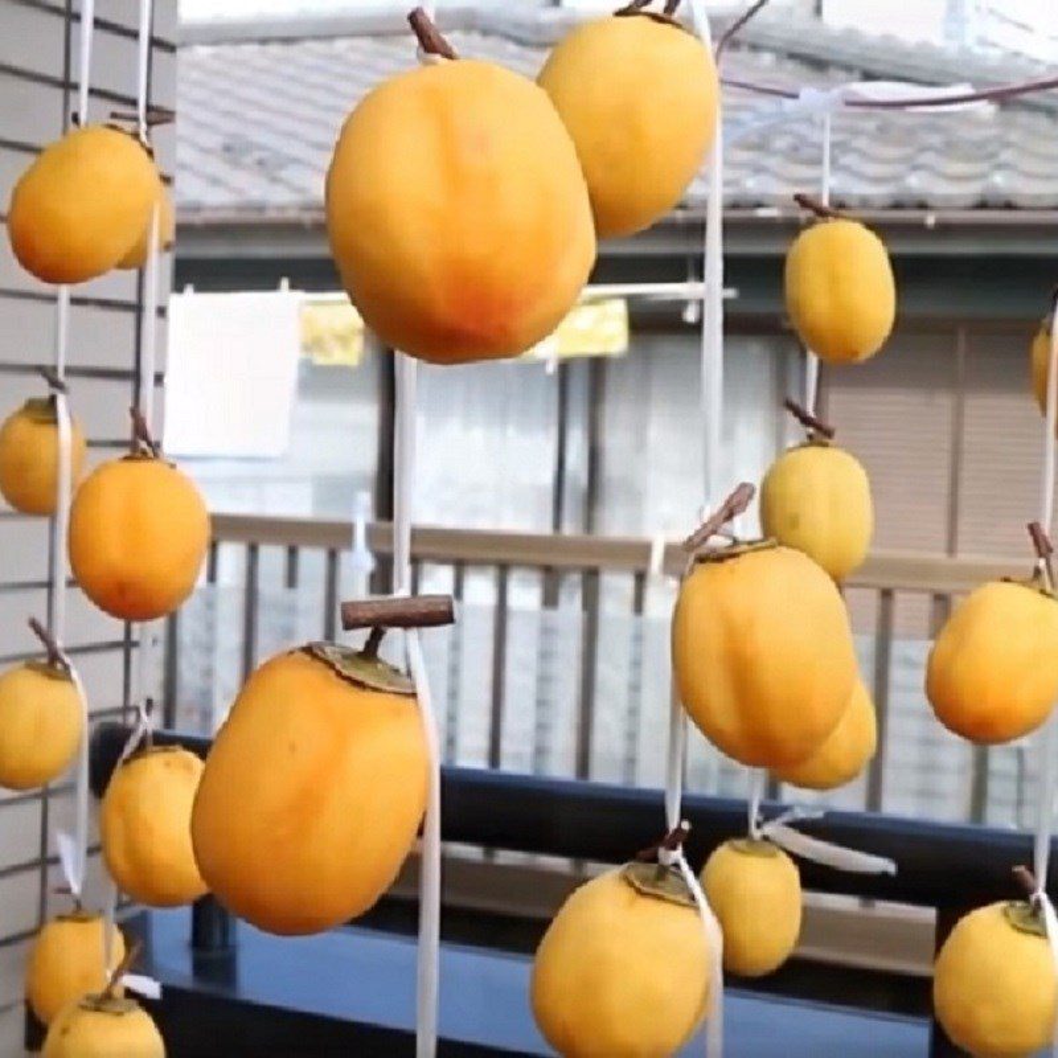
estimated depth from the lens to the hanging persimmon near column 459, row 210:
66.2 centimeters
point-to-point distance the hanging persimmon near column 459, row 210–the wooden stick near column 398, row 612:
11.8 centimeters
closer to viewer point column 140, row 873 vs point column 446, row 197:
point column 446, row 197
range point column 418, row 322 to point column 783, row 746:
18.1 centimeters
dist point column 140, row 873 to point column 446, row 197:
33.9 centimeters
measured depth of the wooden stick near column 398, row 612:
70.3 centimeters
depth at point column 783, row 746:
74.8 centimeters
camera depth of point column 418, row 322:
66.4 centimeters
